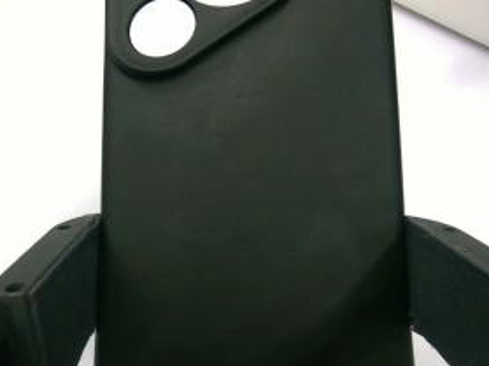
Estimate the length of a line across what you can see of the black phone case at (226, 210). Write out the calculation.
Actual size ≈ 7.1 cm
Edge pixels: (102, 210), (402, 210)
Size in pixels = 402 − 102 = 300 px
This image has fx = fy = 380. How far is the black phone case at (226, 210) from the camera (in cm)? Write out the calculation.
Distance = focal length × actual size ÷ size in pixels = 380 × 7.1 ÷ 300 = 9.0 cm
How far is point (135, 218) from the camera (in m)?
0.092
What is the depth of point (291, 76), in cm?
8.9
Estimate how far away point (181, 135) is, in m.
0.092
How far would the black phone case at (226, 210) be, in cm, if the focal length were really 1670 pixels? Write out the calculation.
Distance = focal length × actual size ÷ size in pixels = 1670 × 7.1 ÷ 300 = 39.5 cm
